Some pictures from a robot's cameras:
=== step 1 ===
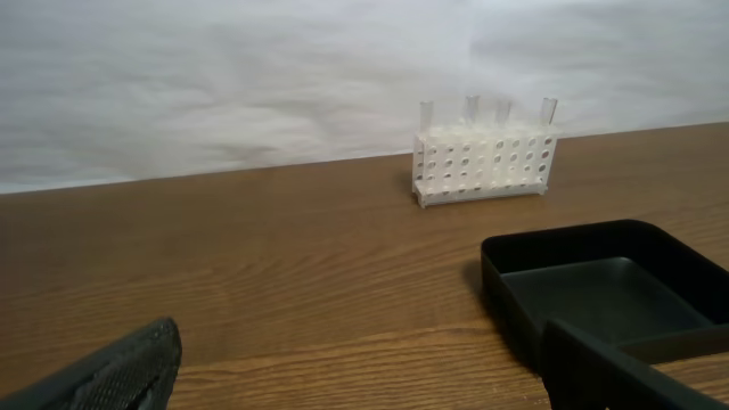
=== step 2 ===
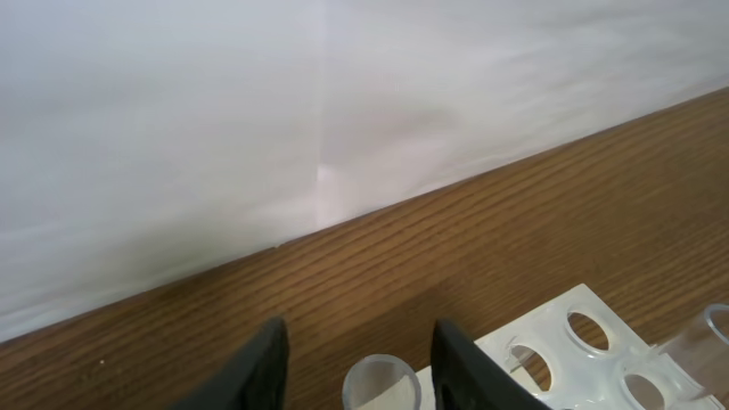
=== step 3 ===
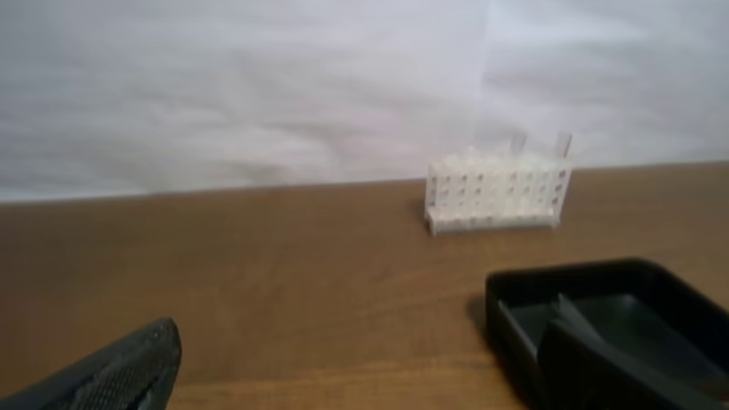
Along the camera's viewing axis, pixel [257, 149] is 61.5 cm out.
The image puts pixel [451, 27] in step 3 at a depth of 56.0 cm.
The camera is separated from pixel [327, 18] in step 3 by 53.5 cm.
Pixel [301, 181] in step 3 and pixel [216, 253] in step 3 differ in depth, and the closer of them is pixel [216, 253] in step 3.
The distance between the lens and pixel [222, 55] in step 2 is 17.3 cm.
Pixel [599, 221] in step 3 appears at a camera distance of 52.3 cm.
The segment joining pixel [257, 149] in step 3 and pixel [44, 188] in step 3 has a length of 35.8 cm.
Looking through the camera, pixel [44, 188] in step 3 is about 60.6 cm away.
